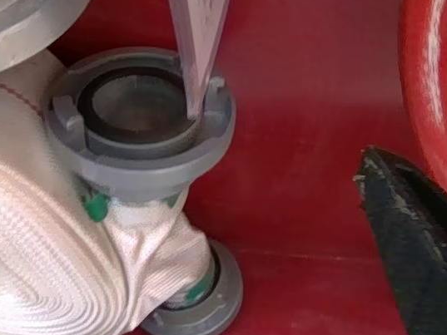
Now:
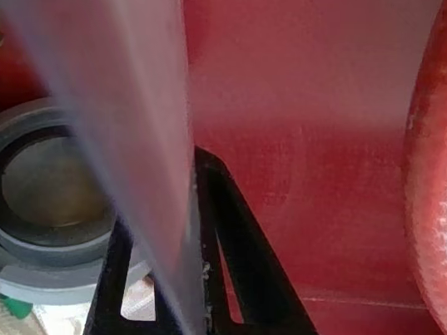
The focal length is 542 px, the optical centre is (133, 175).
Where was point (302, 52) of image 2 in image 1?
[329, 5]
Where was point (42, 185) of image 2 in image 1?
[122, 107]
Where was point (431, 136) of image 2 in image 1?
[413, 2]
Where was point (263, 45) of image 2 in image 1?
out of view
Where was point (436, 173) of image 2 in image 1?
[418, 26]
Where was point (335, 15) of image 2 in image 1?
out of view
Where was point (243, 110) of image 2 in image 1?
[280, 60]
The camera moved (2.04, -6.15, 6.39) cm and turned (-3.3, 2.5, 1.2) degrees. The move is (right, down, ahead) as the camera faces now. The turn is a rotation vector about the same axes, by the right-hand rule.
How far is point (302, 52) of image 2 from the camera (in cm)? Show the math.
Match in image 1: (329, 5)
Lens distortion: small
Without the rotation = (329, 5) rotated by (3.3, -2.5, -1.2) degrees = (302, -31)
Shift in y = -31 - 52 = -83 px
Pixels from centre = -31 - 175 = -206 px
Depth = (focal length * move down - pixels from centre * move ahead) / shift = (542 * (-6.15) - (-206) * 6.39) / (-83) = (-3333.3 - (-1316.34)) / (-83) = -2016.96 / (-83) = 24.3 cm
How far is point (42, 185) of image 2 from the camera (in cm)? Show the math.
Match in image 1: (122, 107)
Lens distortion: small
Without the rotation = (122, 107) rotated by (3.3, -2.5, -1.2) degrees = (96, 75)
Shift in y = 75 - 185 = -110 px
Pixels from centre = 75 - 175 = -100 px
Depth = (focal length * move down - pixels from centre * move ahead) / shift = (542 * (-6.15) - (-100) * 6.39) / (-110) = (-3333.3 - (-639)) / (-110) = -2694.3 / (-110) = 24.5 cm
